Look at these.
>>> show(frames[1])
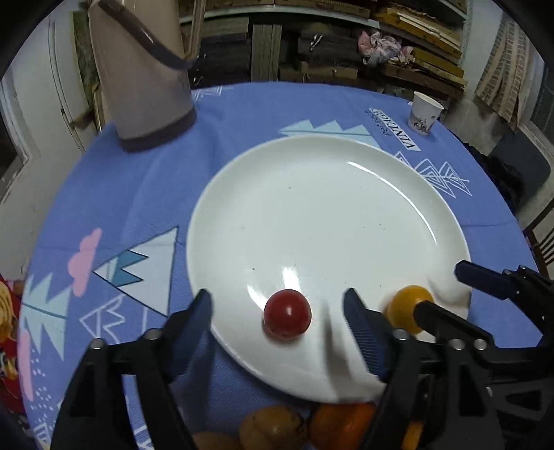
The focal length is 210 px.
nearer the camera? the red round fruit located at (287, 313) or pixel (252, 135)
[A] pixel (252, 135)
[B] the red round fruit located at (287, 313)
B
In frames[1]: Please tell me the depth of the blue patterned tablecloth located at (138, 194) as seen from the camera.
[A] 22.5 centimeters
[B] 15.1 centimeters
A
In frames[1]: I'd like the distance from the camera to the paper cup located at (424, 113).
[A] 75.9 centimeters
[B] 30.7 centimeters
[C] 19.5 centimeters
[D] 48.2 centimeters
B
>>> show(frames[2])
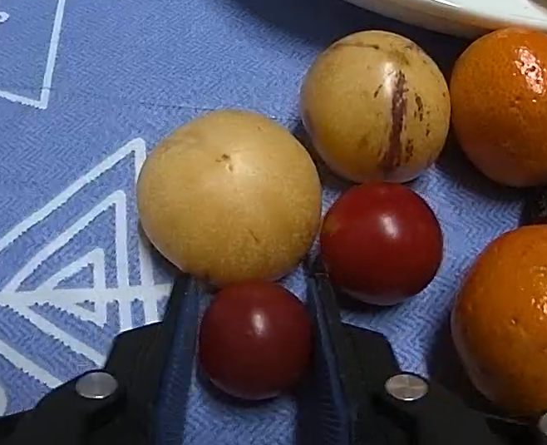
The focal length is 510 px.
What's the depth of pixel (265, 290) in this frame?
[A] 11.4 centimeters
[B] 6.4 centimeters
A
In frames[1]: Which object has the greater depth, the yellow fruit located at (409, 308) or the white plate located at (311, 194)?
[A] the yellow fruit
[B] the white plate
B
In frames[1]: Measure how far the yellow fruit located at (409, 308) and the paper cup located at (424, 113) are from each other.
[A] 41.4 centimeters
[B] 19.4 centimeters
A
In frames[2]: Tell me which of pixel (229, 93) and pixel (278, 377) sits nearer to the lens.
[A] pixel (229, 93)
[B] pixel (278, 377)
B
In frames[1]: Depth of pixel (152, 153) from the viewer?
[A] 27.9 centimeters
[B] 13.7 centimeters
A
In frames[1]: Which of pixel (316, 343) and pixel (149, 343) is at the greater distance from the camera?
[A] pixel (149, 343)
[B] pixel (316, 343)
B
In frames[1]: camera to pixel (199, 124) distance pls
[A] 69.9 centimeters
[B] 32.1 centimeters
B
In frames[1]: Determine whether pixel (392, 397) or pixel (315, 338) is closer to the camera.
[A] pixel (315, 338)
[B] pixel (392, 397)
B
